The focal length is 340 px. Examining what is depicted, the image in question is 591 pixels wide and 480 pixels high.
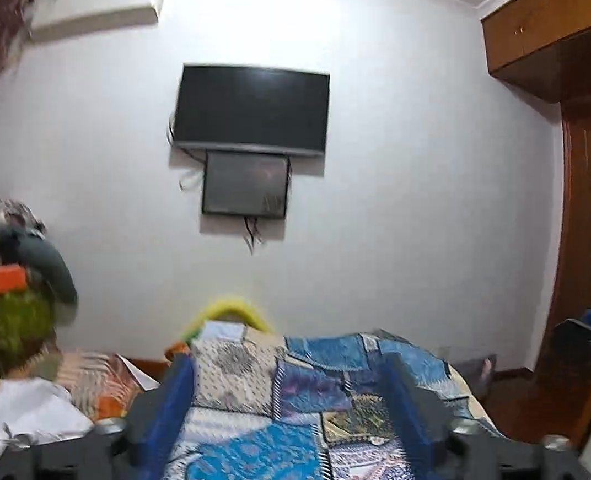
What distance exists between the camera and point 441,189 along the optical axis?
1.763 metres

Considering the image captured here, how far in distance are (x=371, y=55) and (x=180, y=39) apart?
3.407 ft

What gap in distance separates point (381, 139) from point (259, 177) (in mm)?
678

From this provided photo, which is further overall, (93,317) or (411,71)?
(411,71)

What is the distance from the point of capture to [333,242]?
1.705 m

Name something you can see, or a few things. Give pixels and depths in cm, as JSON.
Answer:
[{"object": "wall tv", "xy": [252, 111], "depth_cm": 153.6}, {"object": "patchwork bedspread", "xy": [254, 469], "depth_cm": 43.8}]

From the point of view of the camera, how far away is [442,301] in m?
1.818

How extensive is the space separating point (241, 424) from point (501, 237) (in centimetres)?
189.1

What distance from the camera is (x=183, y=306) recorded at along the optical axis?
163.1cm

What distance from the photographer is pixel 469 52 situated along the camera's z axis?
5.713 ft

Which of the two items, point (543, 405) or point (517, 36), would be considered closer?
point (517, 36)

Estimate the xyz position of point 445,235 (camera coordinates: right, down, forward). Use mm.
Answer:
(847, -41, 1786)

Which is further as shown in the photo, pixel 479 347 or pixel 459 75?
pixel 479 347

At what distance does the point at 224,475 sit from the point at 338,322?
1.388 meters

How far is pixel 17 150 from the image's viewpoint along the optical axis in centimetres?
142.6

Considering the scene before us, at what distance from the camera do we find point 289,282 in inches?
66.63

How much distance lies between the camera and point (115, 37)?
146.7 cm

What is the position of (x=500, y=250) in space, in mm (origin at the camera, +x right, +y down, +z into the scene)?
(1282, 38, 1849)
